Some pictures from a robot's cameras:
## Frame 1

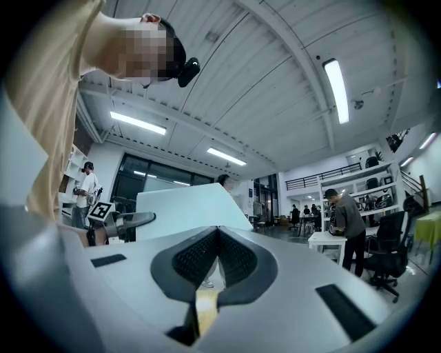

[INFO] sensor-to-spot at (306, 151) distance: 2.61 meters
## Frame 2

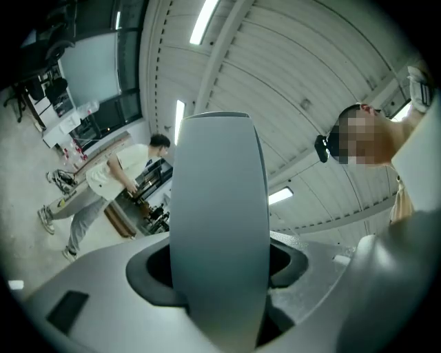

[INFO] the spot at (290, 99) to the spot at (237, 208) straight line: 1.82 meters
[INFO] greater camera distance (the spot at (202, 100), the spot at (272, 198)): the spot at (272, 198)
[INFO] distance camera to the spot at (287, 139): 1.53 meters
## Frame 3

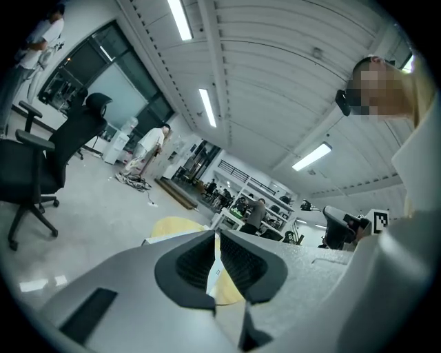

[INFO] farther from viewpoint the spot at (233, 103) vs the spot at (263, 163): the spot at (263, 163)
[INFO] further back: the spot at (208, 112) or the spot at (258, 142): the spot at (258, 142)
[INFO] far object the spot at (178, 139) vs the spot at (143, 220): the spot at (178, 139)
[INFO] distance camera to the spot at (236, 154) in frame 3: 4.39 meters
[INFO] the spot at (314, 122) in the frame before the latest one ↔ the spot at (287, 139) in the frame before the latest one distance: 0.50 meters
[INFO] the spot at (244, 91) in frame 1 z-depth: 1.43 meters
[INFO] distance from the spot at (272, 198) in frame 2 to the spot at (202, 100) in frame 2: 2.41 meters
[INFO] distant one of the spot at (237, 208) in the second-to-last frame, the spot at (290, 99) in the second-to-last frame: the spot at (290, 99) in the second-to-last frame
